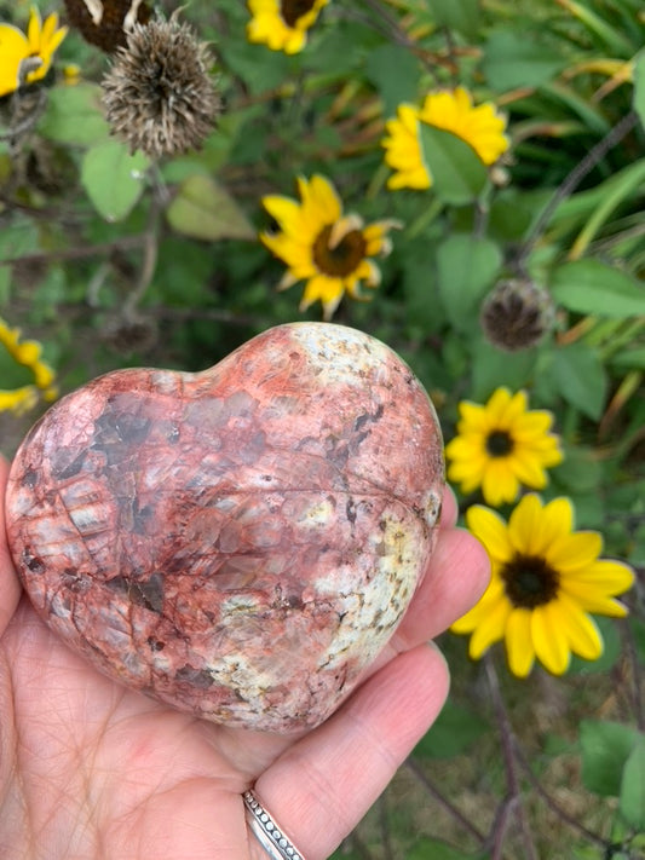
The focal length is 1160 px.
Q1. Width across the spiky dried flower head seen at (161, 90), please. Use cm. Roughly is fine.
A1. Roughly 4 cm.

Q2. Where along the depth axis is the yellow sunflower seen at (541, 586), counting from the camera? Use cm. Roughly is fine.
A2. 44 cm from the camera.

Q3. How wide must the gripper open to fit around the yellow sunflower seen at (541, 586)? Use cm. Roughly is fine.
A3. Best guess: 7 cm.

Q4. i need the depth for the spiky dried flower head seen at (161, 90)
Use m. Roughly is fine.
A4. Looks like 0.40 m.

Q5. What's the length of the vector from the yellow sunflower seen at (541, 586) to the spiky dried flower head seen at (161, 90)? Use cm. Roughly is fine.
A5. About 23 cm apart.

